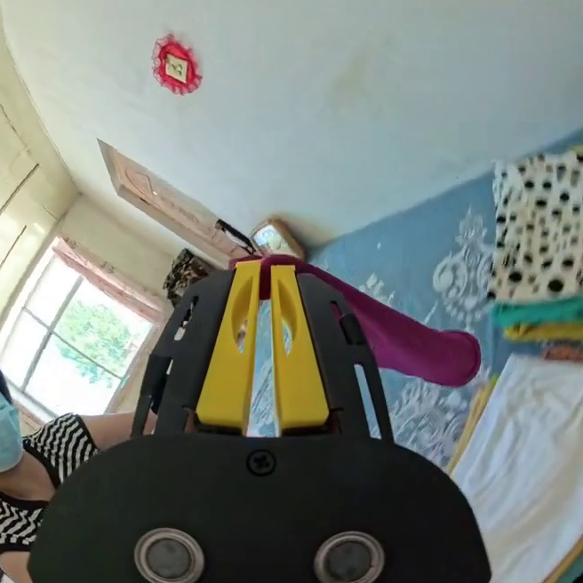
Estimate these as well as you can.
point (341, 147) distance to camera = 0.835 m
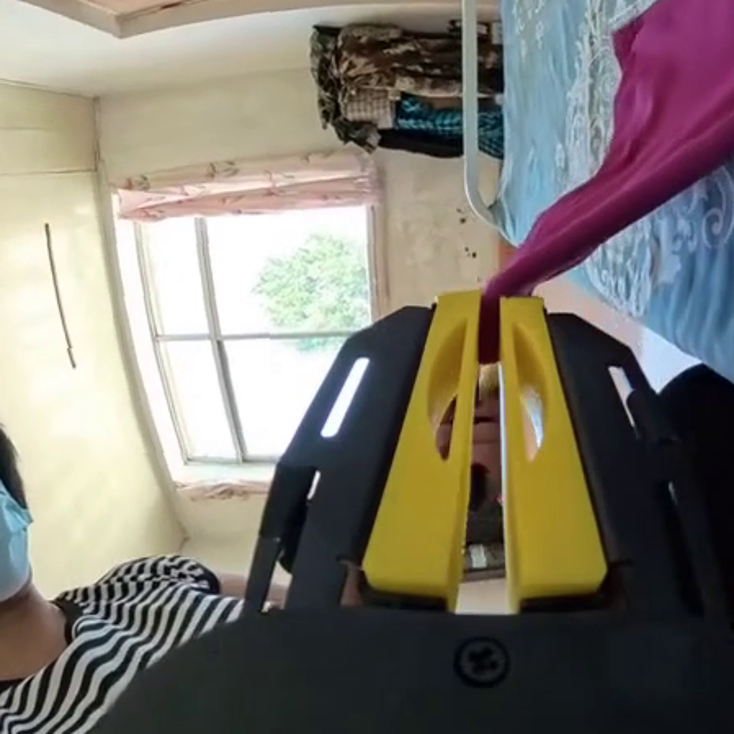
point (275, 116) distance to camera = 2.893 m
